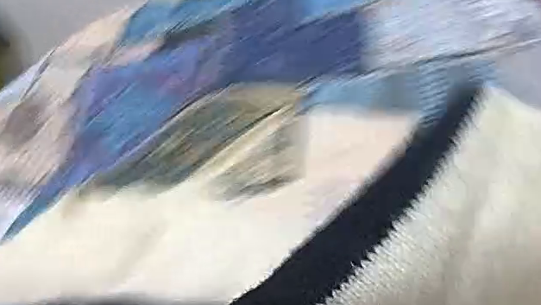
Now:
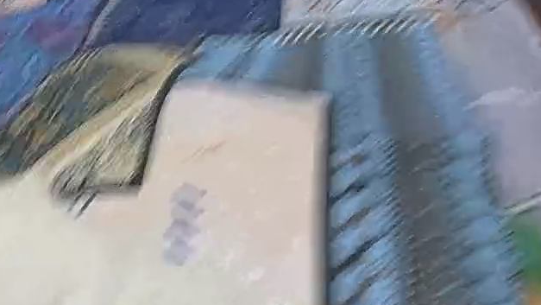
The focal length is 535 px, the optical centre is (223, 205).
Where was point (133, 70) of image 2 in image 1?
[261, 103]
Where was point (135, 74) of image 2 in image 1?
[265, 106]
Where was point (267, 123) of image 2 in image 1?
[384, 134]
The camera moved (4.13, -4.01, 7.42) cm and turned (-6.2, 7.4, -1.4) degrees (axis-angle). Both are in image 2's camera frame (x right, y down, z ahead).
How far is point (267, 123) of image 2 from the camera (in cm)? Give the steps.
Match in image 1: (384, 134)
Lens distortion: too large to triangulate
Depth by eye: about 26.3 cm
